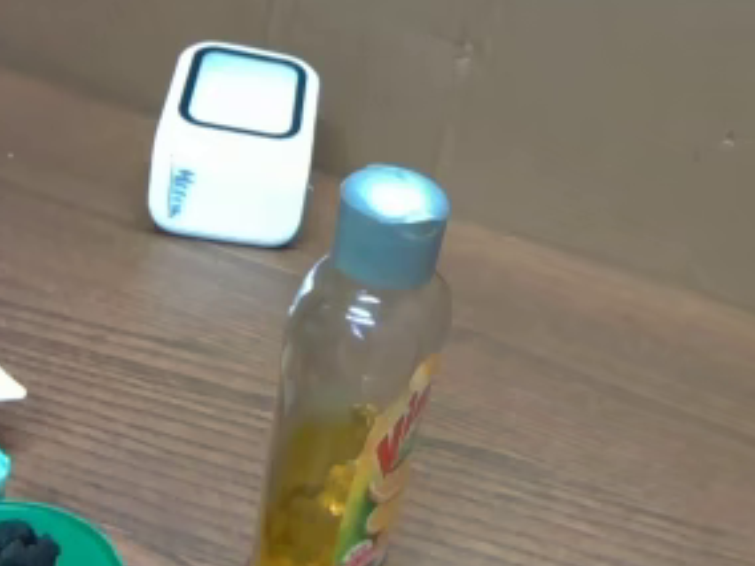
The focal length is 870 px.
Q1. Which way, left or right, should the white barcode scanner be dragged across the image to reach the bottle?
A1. right

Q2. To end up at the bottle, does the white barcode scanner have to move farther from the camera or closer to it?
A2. closer

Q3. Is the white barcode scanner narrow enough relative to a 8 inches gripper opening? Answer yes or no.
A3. yes

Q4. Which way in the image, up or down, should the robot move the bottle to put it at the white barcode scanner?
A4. up

